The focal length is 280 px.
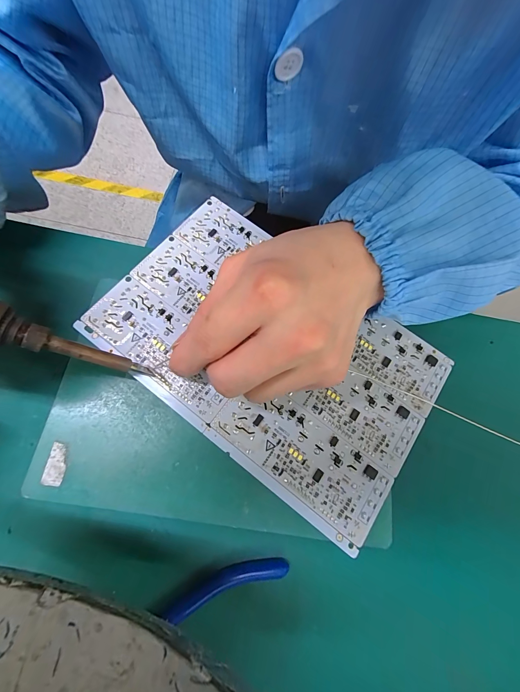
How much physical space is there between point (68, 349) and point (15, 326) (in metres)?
0.024

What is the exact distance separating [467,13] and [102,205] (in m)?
1.183

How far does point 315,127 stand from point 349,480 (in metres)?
0.274

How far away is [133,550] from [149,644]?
0.056 metres

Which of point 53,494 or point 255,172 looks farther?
point 255,172

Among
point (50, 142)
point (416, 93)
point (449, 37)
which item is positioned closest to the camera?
point (449, 37)

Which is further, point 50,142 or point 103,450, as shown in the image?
point 50,142

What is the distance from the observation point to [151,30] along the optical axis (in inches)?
7.45

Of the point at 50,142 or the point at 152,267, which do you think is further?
the point at 50,142

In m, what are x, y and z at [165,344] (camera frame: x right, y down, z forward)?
(-0.060, -0.001, 0.178)

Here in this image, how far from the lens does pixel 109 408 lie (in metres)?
0.183

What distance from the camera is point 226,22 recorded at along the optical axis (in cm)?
16.7

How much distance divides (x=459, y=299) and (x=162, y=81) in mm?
286

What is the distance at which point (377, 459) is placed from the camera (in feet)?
0.570

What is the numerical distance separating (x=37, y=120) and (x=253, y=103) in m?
0.174

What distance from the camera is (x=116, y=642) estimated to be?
12.8cm

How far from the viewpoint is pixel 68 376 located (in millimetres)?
185

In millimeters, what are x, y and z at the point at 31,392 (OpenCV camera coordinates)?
(-151, 30, 184)

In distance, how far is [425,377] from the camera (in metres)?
0.191

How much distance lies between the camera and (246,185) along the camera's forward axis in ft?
0.953

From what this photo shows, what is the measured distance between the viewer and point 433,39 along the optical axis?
163 millimetres

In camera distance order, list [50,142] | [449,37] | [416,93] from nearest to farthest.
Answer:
[449,37]
[416,93]
[50,142]

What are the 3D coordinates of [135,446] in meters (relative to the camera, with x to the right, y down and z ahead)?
(-0.078, 0.062, 0.179)
